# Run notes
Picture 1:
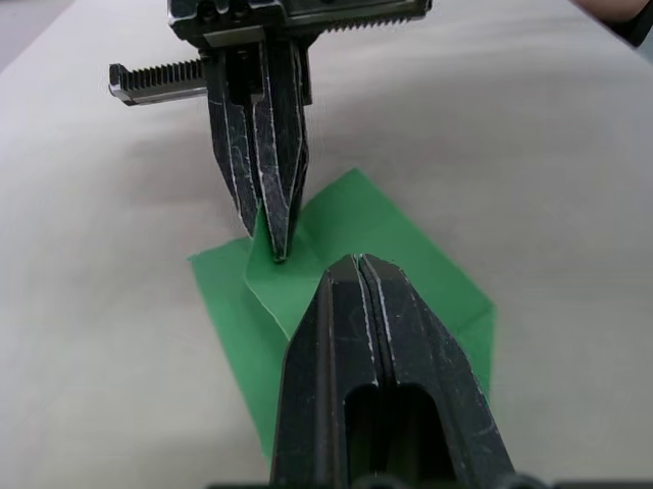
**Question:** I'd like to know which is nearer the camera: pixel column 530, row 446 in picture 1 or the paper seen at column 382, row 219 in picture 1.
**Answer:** pixel column 530, row 446 in picture 1

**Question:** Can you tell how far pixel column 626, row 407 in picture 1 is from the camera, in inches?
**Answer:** 4.0 in

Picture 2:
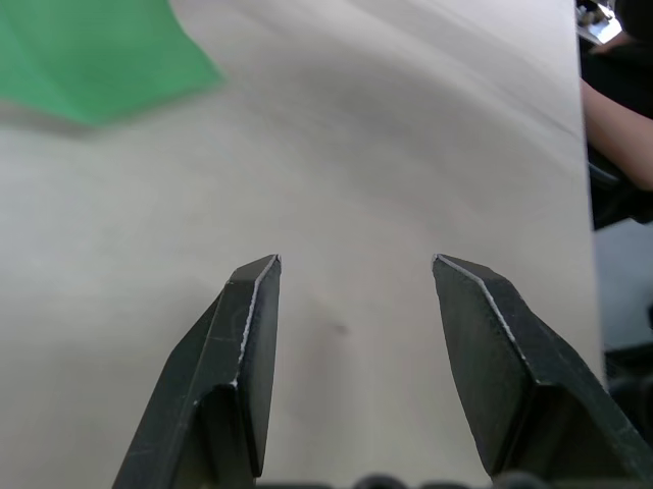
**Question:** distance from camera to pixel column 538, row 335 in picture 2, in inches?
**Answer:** 2.5 in

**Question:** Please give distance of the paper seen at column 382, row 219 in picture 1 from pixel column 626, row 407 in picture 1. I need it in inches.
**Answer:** 3.4 in

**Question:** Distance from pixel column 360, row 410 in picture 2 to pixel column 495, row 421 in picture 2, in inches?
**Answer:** 2.4 in

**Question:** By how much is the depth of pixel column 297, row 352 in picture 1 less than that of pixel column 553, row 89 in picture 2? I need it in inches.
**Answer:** 12.1 in

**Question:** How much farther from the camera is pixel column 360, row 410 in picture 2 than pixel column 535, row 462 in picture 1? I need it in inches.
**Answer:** 1.0 in

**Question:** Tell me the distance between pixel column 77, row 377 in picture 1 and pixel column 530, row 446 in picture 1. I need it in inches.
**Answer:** 5.2 in

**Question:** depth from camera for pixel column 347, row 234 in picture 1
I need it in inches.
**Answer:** 5.4 in

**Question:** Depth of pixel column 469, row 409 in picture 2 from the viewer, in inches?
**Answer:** 3.0 in

